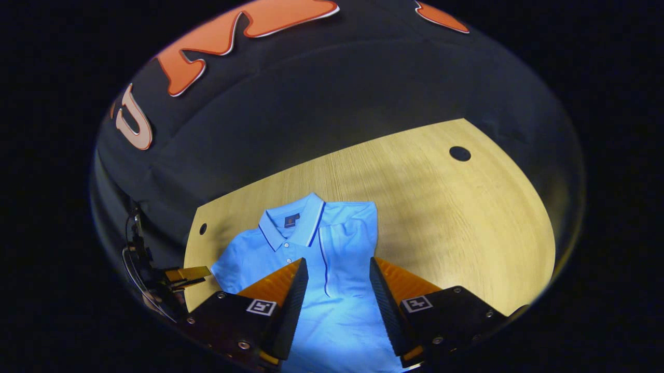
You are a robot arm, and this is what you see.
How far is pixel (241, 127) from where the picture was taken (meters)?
0.296
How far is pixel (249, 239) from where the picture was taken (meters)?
0.334
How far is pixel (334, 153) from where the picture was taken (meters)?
0.416
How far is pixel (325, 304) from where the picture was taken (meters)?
0.202
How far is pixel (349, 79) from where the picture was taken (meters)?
0.238
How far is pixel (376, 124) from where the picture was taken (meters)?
0.349
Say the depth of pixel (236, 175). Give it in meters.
0.432
